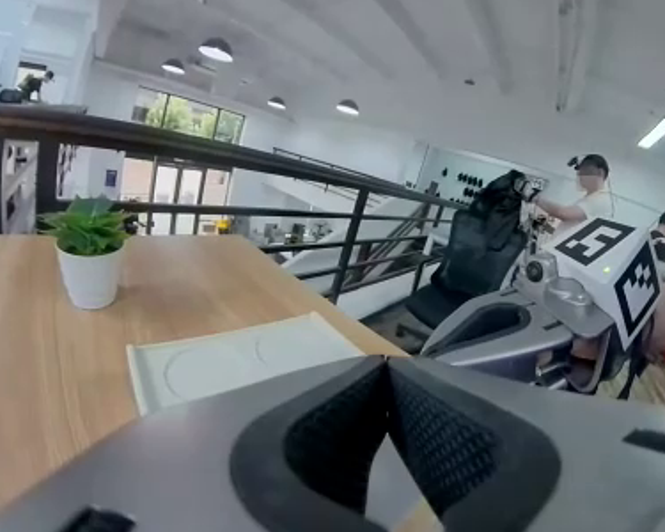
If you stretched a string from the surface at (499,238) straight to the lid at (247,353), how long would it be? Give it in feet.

In the real scene, the surface at (499,238) and the lid at (247,353) are separated by 5.5 feet, point to point.

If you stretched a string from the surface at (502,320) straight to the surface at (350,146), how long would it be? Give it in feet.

In the real scene, the surface at (502,320) and the surface at (350,146) are separated by 20.8 feet, point to point.

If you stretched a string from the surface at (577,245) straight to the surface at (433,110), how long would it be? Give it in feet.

In the real scene, the surface at (577,245) and the surface at (433,110) are separated by 19.4 feet, point to point.

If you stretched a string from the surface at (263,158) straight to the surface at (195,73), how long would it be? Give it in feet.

In the real scene, the surface at (263,158) and the surface at (195,73) are separated by 21.2 feet, point to point.

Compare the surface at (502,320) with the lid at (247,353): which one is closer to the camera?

Looking at the surface at (502,320) and the lid at (247,353), the camera sits closer to the surface at (502,320).

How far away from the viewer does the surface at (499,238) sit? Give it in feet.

The surface at (499,238) sits 4.9 feet from the camera.

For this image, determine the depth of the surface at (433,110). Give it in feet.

Looking through the camera, the surface at (433,110) is about 15.5 feet away.

